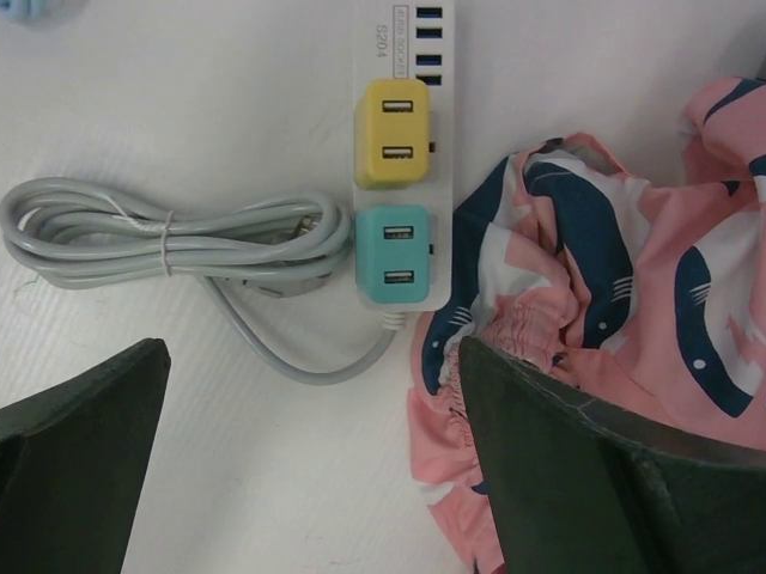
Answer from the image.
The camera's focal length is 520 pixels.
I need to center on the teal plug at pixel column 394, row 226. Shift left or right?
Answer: To bring the tool in line with the teal plug at pixel column 394, row 226, nudge it right.
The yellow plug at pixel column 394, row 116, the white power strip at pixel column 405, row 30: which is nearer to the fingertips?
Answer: Measured against the yellow plug at pixel column 394, row 116 and the white power strip at pixel column 405, row 30, the gripper tips sit closer to the yellow plug.
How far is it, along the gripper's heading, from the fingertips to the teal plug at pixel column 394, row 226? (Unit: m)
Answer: In the gripper's forward direction, the gap from the tips to the teal plug at pixel column 394, row 226 measures 0.072 m.
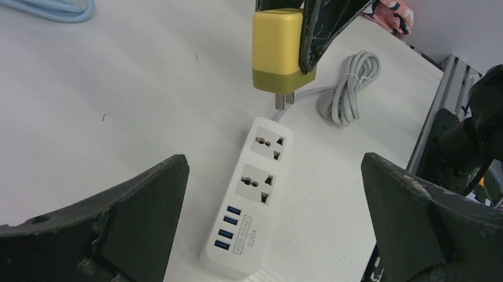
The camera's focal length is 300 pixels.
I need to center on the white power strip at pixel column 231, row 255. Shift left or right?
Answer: To bring the tool in line with the white power strip, nudge it left.
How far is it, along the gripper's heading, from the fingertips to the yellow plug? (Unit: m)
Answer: In the gripper's forward direction, the gap from the tips to the yellow plug measures 0.047 m.
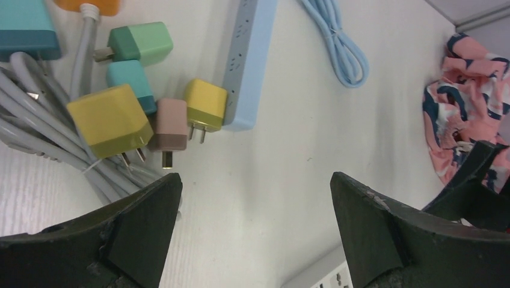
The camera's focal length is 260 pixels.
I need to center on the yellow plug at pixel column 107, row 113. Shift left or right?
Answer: To bring the tool in line with the yellow plug at pixel column 107, row 113, nudge it left.
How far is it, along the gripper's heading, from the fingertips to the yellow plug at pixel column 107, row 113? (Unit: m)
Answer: In the gripper's forward direction, the gap from the tips to the yellow plug at pixel column 107, row 113 measures 0.051 m.
